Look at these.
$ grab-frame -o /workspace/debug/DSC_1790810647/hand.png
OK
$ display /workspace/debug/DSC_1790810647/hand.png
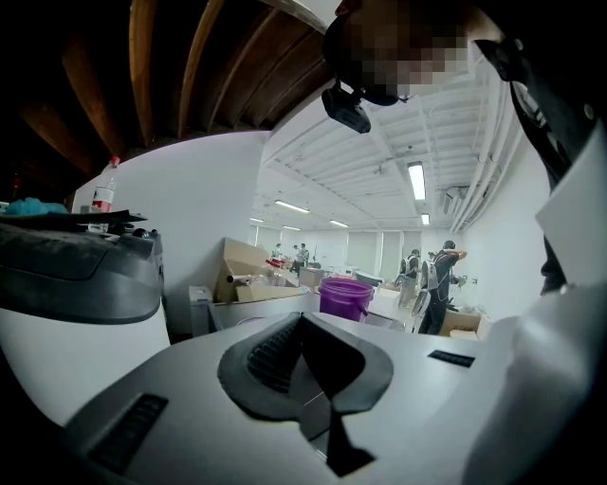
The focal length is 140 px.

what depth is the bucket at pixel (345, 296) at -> 0.34 m
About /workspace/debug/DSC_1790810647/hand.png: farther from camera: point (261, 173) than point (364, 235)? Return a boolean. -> False
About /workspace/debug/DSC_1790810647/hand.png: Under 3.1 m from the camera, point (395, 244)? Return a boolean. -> False
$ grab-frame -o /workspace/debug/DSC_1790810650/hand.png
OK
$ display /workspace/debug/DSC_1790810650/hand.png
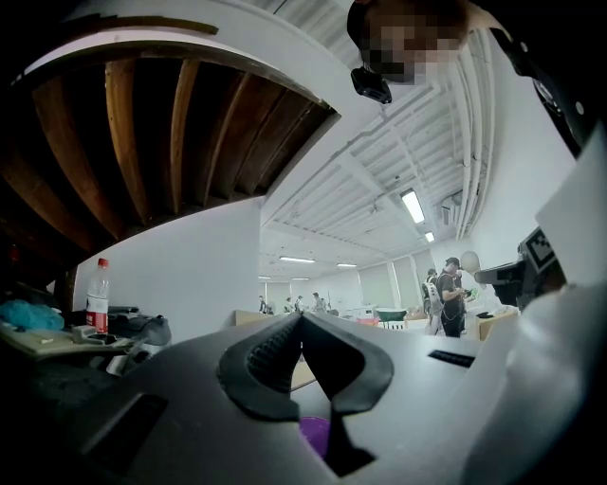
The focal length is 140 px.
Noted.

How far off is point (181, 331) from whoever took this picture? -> 0.84 m
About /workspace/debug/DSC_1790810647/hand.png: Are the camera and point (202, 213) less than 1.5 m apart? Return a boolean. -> True
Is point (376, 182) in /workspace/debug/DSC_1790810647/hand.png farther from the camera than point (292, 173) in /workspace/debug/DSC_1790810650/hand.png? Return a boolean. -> True
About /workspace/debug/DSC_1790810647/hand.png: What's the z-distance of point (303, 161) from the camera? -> 2.28 m
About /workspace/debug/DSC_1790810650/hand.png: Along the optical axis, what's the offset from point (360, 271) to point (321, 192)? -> -3.40 m
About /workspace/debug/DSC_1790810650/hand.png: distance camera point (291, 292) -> 5.20 m
